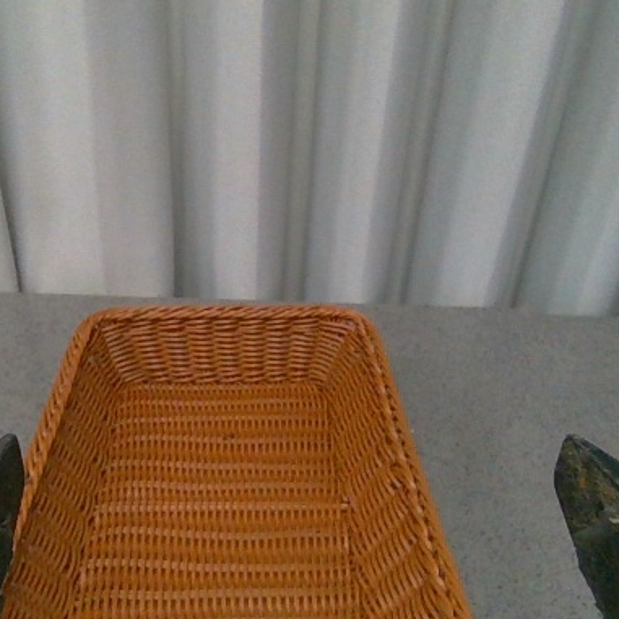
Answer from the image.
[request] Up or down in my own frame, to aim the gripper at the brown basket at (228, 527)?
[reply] You'd move down.
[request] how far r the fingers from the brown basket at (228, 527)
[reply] It's 34.6 cm.
